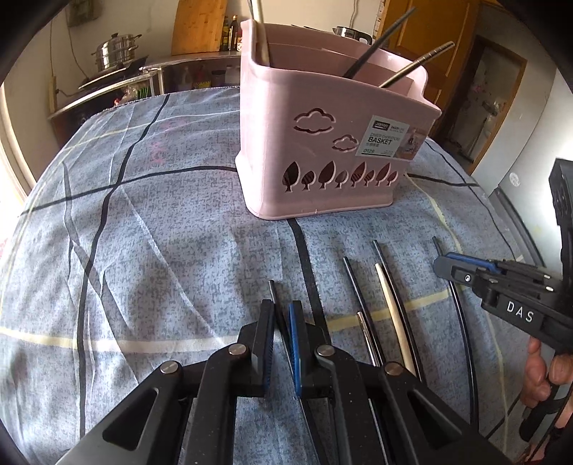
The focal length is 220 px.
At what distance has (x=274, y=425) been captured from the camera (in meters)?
0.089

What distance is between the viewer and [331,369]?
71 mm

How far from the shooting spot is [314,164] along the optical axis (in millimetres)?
141

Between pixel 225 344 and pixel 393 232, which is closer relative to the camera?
pixel 225 344

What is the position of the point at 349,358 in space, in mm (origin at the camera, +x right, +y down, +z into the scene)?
(25, 41, 74)

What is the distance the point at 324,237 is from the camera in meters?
0.162

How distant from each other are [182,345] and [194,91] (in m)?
0.449

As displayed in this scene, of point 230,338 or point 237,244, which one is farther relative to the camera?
point 237,244

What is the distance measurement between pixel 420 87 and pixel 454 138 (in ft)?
11.779

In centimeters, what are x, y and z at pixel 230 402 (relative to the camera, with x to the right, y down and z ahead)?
(-1.7, 4.8, 5.6)

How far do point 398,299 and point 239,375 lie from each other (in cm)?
12.1

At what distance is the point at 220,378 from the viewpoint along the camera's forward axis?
0.206ft

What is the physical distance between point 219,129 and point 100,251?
195 mm

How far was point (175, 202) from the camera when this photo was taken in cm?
16.3

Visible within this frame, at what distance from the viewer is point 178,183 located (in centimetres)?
17.3

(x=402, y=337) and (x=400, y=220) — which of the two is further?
(x=400, y=220)

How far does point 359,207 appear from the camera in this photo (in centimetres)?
18.7

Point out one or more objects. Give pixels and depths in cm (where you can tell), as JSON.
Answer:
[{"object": "black chopstick", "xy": [273, 292], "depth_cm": 13.3}, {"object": "pot", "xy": [114, 53]}, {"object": "pink divided chopstick basket", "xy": [322, 142], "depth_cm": 12.6}]
